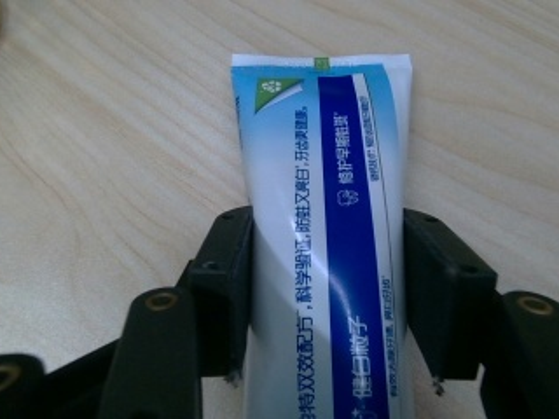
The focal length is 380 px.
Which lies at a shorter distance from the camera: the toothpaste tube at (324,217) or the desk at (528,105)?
The toothpaste tube.
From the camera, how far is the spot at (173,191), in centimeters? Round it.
12 cm.
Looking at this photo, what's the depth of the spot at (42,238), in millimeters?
116 mm.
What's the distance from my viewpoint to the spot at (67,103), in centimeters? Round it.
13 cm.
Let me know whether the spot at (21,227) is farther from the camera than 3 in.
Yes.
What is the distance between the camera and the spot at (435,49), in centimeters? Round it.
13 cm.
